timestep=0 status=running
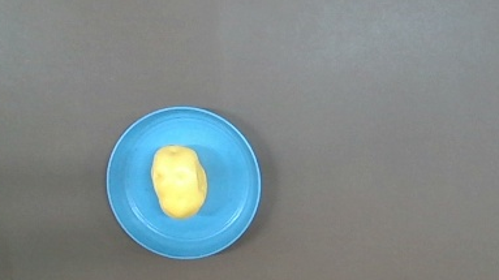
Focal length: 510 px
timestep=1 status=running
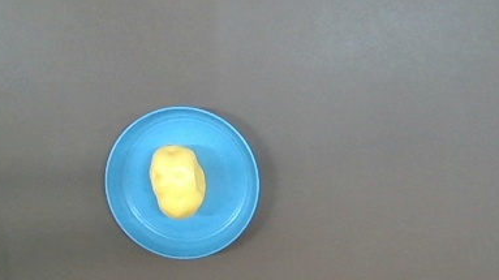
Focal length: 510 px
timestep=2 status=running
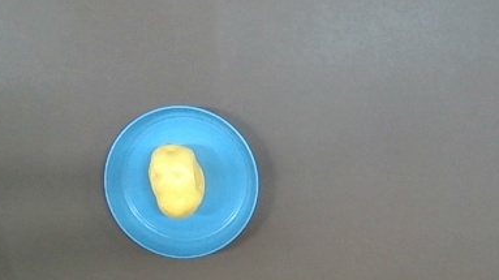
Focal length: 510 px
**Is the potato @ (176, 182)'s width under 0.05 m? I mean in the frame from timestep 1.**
no

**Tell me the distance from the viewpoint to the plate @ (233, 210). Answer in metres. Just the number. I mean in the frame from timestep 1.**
0.652

